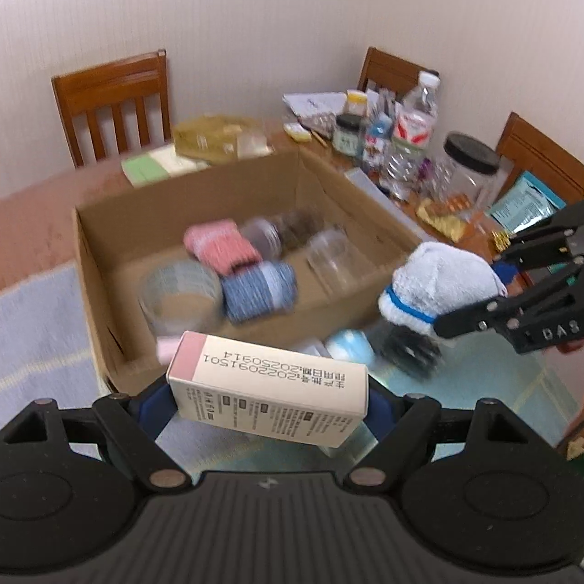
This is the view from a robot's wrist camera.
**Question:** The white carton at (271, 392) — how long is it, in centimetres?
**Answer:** Roughly 7.5 cm.

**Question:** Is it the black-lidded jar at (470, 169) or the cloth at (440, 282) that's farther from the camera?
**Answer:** I'd go with the black-lidded jar.

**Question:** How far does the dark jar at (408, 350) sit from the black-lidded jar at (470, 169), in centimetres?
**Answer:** Close to 28.1 cm.

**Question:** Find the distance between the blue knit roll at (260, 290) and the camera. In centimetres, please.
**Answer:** I'd say 33.2 cm.

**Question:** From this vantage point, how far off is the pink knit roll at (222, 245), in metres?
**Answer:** I'd say 0.373 m.

